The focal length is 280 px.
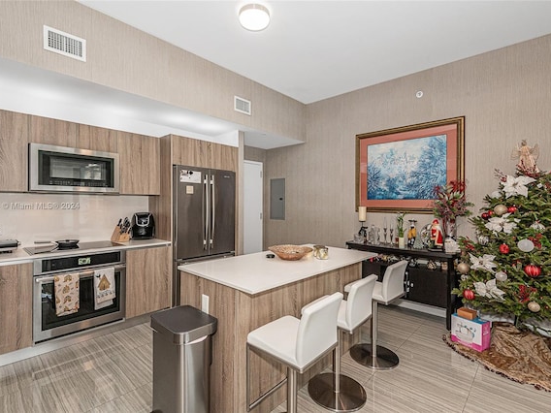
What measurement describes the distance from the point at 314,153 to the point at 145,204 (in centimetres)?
290

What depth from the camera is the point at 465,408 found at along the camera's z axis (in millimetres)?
2057

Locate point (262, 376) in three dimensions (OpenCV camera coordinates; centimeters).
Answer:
(-9, 117, 195)

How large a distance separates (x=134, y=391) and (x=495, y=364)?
10.0 ft

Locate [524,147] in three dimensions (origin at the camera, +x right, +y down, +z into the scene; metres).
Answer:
(2.45, -0.58, 2.89)

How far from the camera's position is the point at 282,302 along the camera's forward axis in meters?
2.11

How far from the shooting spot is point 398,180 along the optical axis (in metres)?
4.05

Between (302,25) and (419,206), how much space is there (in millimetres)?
2654

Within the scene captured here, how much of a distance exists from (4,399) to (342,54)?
4.47m

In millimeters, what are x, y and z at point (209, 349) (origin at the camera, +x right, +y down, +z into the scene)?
(-424, 908, 1783)

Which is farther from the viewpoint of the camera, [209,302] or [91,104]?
[91,104]

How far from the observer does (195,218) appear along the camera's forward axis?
3.68m

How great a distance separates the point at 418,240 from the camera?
145 inches

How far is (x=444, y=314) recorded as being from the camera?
3.69 meters

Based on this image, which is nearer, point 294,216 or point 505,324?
point 505,324

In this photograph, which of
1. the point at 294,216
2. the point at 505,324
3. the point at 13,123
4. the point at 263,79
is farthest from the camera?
the point at 294,216

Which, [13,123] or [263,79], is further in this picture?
[263,79]

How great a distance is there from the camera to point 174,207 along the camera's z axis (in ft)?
11.4

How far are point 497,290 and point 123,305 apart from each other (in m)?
3.84

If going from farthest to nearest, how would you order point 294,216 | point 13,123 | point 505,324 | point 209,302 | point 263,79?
point 294,216 > point 263,79 > point 505,324 > point 13,123 > point 209,302

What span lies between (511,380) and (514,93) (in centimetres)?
290

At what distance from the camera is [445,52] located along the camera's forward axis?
3.40 m

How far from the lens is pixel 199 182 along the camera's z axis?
372cm
